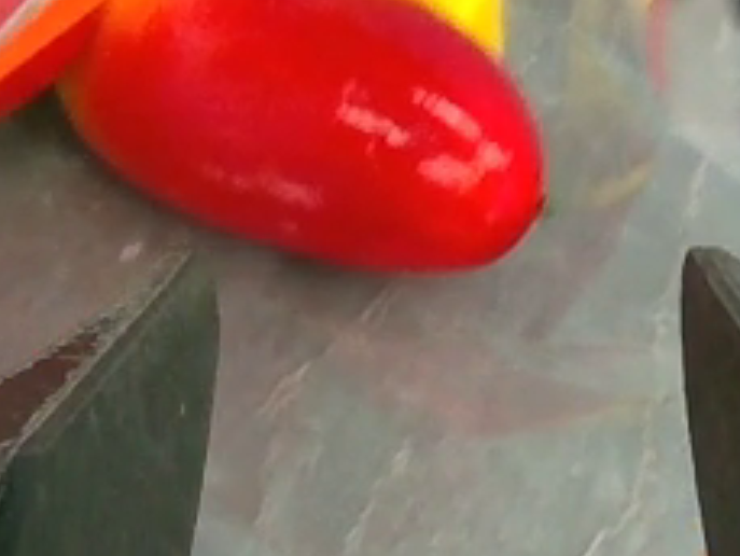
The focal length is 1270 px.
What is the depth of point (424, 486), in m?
0.266
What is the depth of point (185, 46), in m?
0.264
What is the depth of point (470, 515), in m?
0.265
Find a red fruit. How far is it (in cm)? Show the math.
Pixel: (305, 114)
Endpoints: (89, 42), (540, 181)
Span in pixels = √((540 - 89)² + (181 - 42)²) = 472 px
Real span ≈ 10.2 cm
Depth = focal length · real span / span in pixels = 1270 · 10.2 / 472 = 27.4 cm
